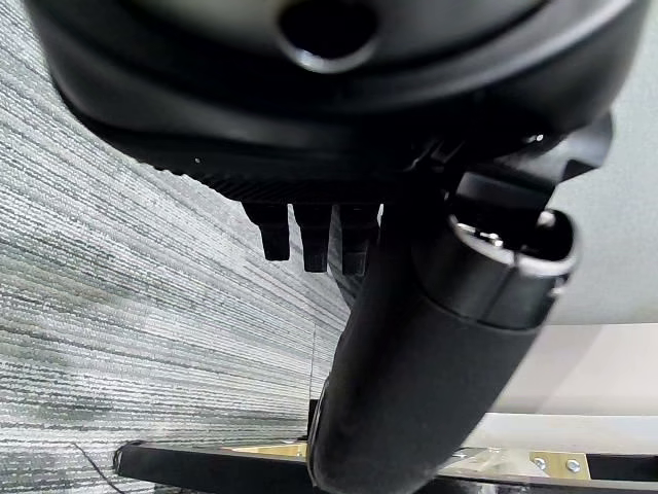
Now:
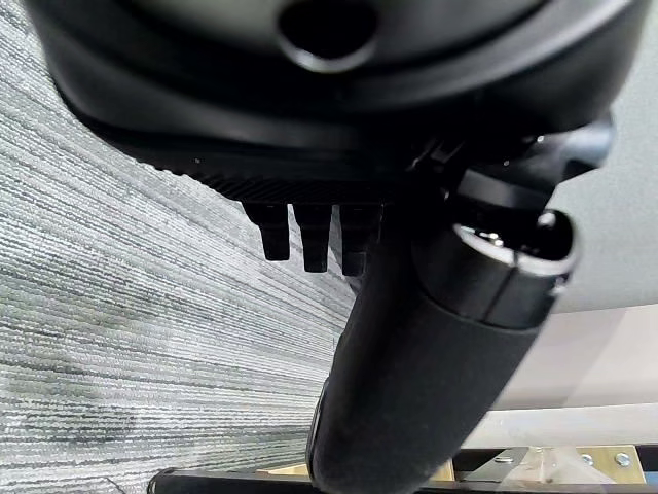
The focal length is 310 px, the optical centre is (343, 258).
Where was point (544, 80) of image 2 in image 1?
on the gripper
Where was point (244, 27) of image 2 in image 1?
on the gripper
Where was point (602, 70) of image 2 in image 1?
on the gripper
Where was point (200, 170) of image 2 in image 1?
on the gripper
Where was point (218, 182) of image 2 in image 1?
on the gripper
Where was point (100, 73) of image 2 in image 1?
on the gripper
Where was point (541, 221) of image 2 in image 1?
on the gripper
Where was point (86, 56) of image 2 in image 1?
on the gripper
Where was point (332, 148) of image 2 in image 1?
on the gripper
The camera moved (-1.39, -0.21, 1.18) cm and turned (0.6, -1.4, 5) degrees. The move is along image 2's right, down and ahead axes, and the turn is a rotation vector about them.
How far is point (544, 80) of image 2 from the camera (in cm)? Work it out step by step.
In image 1: it moves with the camera, so can't triangulate
Depth by eye ≈ 4.7 cm
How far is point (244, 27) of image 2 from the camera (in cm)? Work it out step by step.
In image 1: it moves with the camera, so can't triangulate
Depth by eye ≈ 4.2 cm
